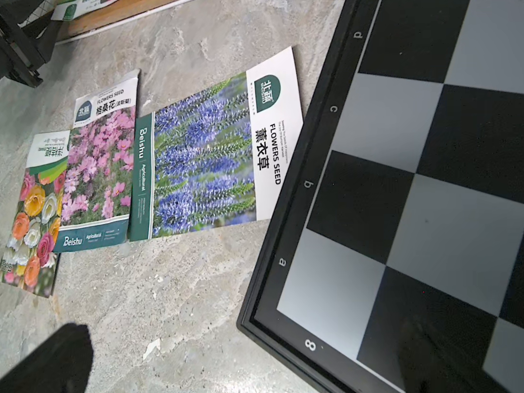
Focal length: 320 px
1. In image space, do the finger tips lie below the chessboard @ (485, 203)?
Yes.
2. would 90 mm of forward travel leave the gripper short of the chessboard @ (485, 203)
No.
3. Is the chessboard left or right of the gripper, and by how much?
That's 96 mm to the right.
